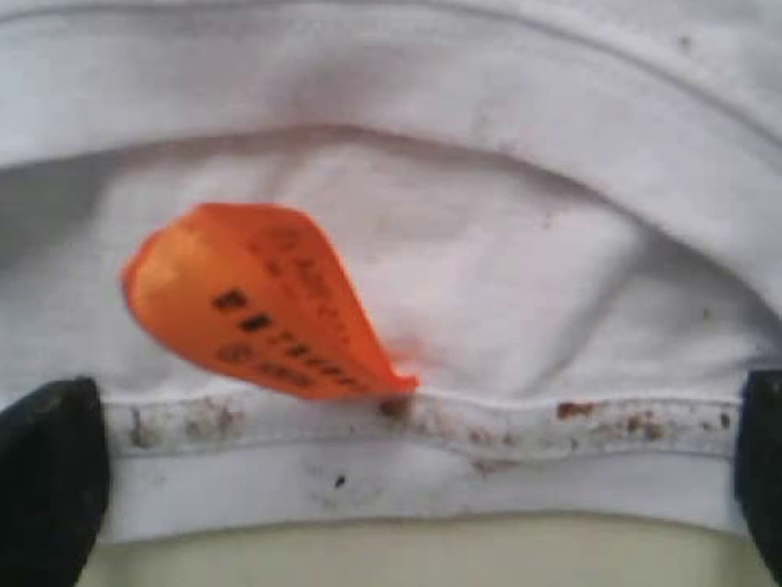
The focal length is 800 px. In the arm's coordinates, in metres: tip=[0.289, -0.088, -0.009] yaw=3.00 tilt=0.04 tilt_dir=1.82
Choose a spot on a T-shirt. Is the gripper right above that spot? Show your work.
T-shirt: pixel (596, 116)
Where the gripper would land: (423, 426)
Offset right in the image ≈ 0.023 m
Offset up in the image ≈ 0.048 m
Image right, in the arm's axes = (cos(yaw), sin(yaw)) = (cos(3.00), sin(3.00)) = (-0.990, 0.141)
Image up, in the arm's axes = (-sin(yaw), cos(yaw)) = (-0.141, -0.990)
Move = offset right · image right + offset up · image up = 0.023 · (-0.990, 0.141) + 0.048 · (-0.141, -0.990) = (-0.030, -0.044) m
New position = tip + move = (0.289, -0.088) + (-0.030, -0.044) = (0.259, -0.132) m
Distance to move = √((-0.030)² + (-0.044)²) = 0.053 m
Lined up (within 0.02 m)? 0.053 ≥ 0.02, so no
